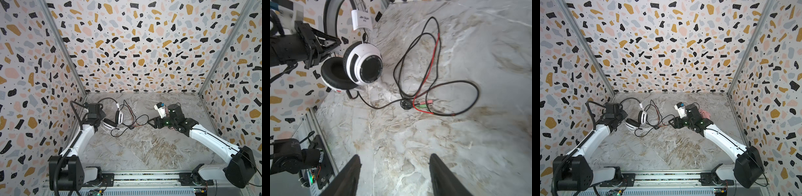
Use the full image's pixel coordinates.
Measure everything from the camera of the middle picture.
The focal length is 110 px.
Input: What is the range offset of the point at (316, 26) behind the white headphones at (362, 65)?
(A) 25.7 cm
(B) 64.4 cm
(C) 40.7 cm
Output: A
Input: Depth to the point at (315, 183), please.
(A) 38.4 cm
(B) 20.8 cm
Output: A
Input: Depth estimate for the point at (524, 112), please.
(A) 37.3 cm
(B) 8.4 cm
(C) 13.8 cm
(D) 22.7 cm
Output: D
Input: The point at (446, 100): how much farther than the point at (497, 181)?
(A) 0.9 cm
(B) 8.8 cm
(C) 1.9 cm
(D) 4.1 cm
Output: B
